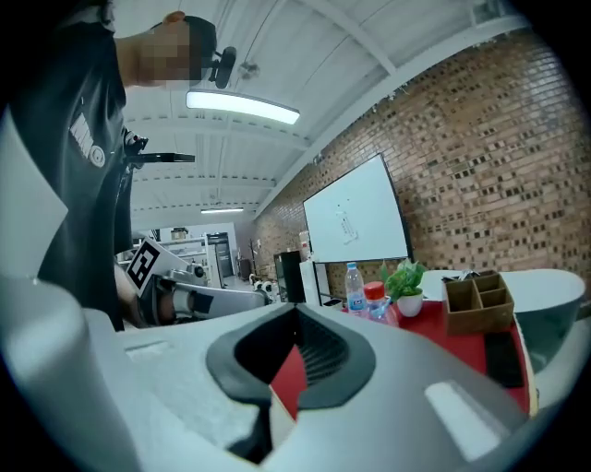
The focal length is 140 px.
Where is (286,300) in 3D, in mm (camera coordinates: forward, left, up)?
(2586, 191, -1321)

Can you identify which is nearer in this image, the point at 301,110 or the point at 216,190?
the point at 301,110

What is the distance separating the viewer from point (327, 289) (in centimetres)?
204.3

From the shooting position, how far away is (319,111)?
1655 millimetres

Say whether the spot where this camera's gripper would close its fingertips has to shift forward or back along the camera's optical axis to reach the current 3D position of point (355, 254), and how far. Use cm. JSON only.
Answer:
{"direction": "forward", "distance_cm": 122.1}

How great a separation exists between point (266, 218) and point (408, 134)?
3762 mm

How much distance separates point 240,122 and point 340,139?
1.442 meters

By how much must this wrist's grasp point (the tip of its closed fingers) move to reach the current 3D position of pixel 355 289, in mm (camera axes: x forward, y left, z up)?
(328, -206, -134)

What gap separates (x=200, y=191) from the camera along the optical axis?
10.066 ft

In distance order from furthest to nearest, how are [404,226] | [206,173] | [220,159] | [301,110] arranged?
1. [206,173]
2. [220,159]
3. [301,110]
4. [404,226]

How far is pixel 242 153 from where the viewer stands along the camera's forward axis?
225.4cm

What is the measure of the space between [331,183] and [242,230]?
4.421m

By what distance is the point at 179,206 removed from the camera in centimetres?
340.5

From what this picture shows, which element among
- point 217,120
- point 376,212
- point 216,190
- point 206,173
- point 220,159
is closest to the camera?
point 376,212

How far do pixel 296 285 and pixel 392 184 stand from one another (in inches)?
91.34

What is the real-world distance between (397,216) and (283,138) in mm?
2024

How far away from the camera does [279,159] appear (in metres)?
2.670

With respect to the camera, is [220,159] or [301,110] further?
[220,159]

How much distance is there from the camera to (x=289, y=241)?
3.021 meters

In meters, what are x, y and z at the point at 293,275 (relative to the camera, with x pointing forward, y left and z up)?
(2.636, 0.062, -0.798)

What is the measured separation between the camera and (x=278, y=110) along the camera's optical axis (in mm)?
1202

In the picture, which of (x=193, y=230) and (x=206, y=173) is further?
(x=193, y=230)

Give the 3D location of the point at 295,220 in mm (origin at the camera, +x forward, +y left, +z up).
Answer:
(2783, 28, 268)

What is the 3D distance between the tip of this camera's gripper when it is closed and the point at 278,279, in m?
2.836

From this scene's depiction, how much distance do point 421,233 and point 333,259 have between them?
0.950m

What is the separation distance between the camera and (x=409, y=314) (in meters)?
0.352

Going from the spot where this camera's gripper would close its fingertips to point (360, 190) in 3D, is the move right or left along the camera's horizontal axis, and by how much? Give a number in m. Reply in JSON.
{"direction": "right", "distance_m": 0.612}
